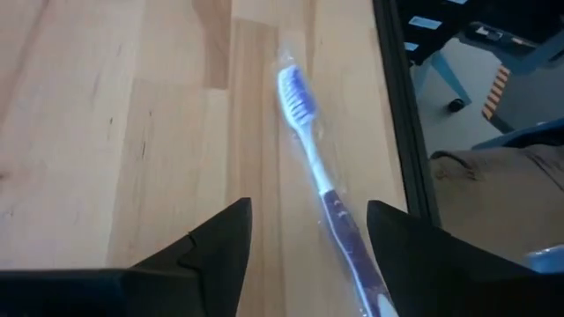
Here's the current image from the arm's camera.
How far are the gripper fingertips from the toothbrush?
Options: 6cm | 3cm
6cm
